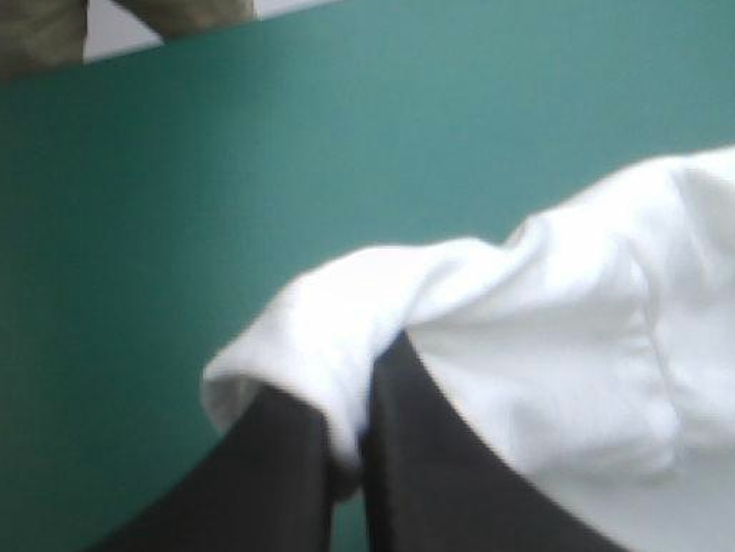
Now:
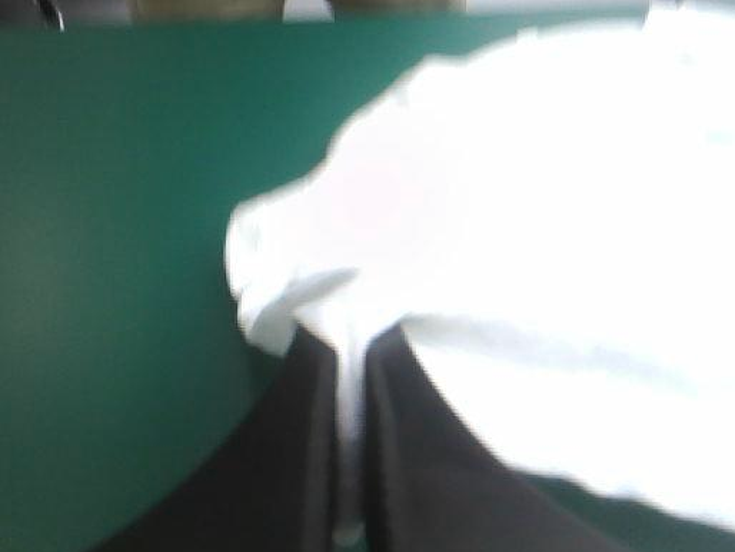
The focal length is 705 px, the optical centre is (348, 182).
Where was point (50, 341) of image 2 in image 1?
out of view
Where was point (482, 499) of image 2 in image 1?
on the gripper
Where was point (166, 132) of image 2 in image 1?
[31, 177]
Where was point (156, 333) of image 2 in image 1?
[67, 329]
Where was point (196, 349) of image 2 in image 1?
[101, 331]
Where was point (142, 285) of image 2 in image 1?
[45, 298]
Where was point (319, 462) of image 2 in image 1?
on the gripper
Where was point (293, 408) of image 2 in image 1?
on the gripper
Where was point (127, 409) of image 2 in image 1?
[60, 386]
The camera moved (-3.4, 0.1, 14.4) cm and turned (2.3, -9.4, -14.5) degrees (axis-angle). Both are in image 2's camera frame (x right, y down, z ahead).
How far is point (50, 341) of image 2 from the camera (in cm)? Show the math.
Match in image 1: out of view, so can't triangulate
Depth ~ 36.8 cm
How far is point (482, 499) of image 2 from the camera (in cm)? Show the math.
Match in image 1: it moves with the camera, so can't triangulate
Depth ~ 6.8 cm
